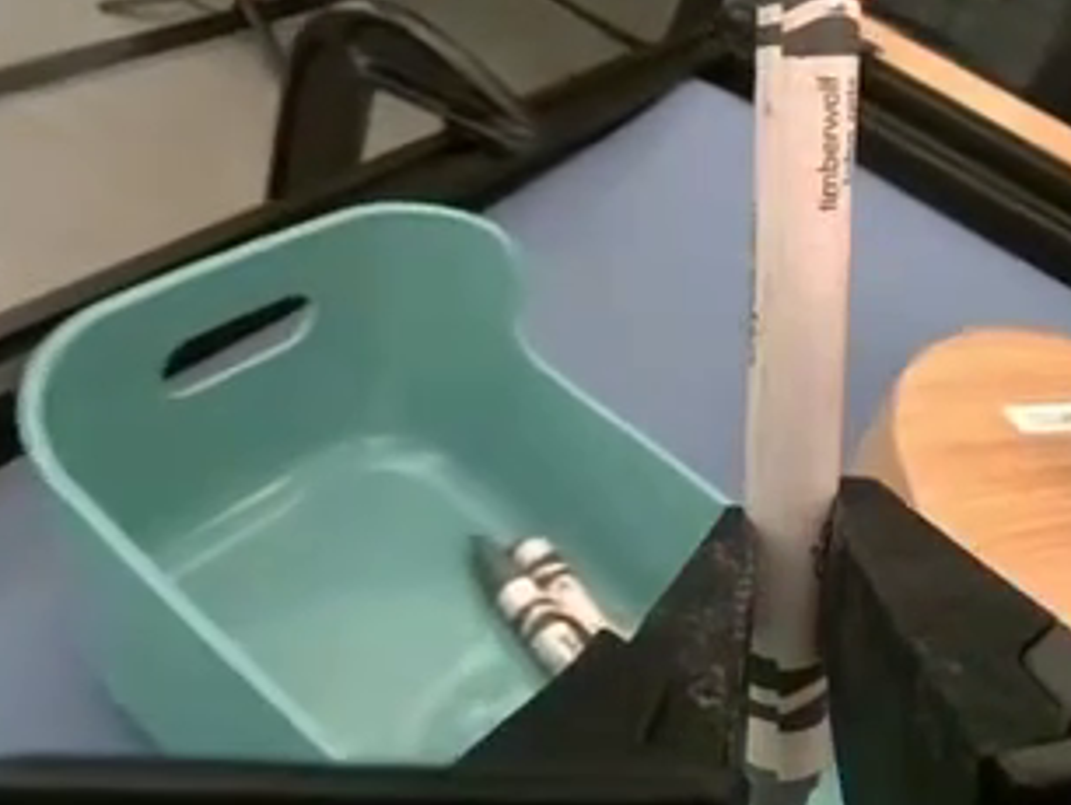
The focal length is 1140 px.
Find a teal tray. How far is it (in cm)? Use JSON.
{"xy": [281, 484], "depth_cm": 22.8}
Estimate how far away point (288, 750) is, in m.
0.141
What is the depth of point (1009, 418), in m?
0.284
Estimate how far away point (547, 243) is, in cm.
33.5
